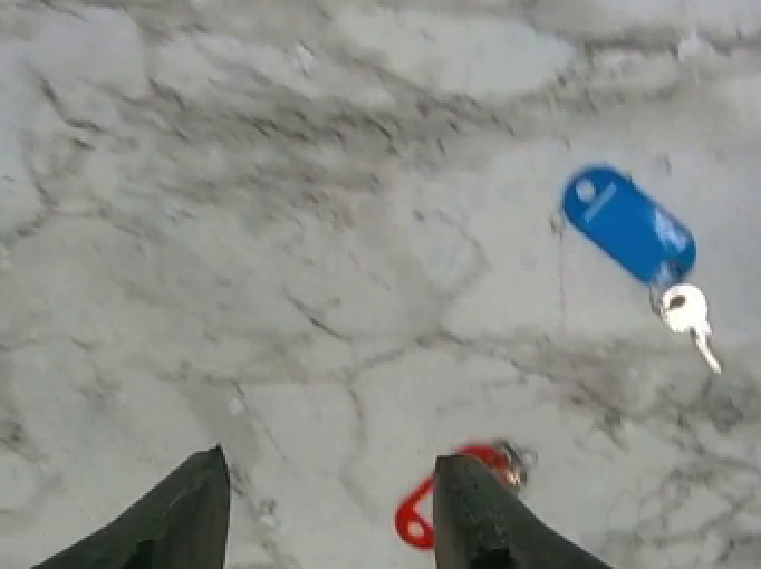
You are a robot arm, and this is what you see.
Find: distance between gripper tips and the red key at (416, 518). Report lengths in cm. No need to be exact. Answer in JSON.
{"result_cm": 18}
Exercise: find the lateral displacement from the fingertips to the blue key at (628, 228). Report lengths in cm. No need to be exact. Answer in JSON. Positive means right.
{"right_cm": 9}
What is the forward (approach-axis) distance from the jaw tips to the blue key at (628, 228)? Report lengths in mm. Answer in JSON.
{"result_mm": 133}
